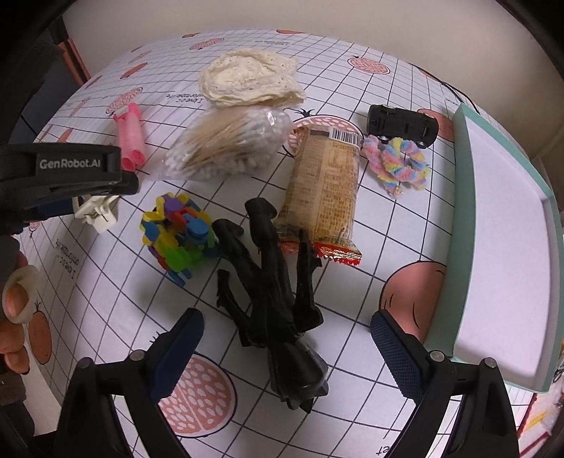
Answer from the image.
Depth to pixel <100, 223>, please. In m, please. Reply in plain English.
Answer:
The range from the camera to pixel <100, 223> is 0.128 metres.
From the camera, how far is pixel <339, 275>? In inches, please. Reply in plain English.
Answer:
From where the picture was taken, pixel <339, 275> is about 4.9 inches away.
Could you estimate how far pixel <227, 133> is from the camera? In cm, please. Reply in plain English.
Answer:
Pixel <227, 133> sits 12.4 centimetres from the camera.
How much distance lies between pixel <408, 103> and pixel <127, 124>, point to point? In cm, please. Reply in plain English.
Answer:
Pixel <408, 103> and pixel <127, 124> are 31.1 centimetres apart.
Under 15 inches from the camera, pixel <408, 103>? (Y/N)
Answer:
Y
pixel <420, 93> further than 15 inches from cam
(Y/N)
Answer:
N
